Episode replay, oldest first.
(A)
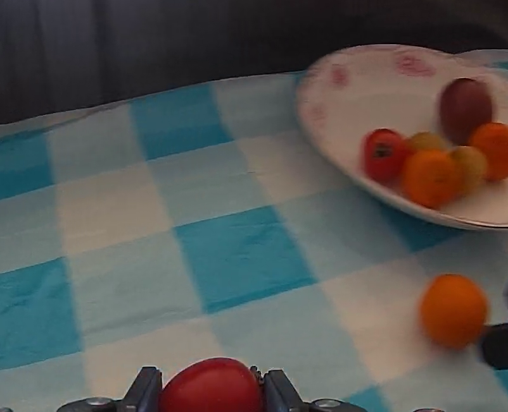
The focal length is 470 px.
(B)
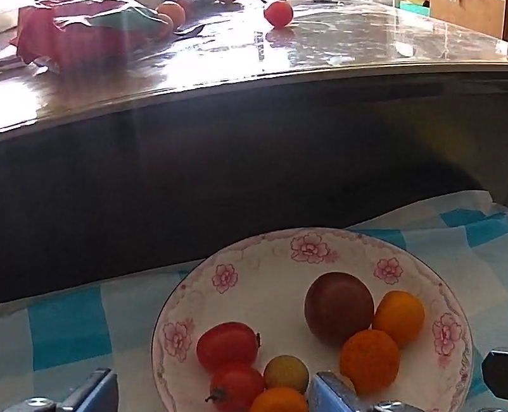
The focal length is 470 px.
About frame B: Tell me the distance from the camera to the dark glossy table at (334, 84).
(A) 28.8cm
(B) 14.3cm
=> A
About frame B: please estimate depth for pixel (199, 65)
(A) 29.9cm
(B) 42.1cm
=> A
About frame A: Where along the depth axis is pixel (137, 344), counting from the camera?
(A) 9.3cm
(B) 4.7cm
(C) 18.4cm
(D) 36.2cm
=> C
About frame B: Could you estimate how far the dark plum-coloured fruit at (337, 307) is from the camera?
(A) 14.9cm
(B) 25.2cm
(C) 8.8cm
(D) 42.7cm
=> B
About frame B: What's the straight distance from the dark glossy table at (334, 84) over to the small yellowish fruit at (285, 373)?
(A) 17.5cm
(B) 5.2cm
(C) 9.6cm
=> A
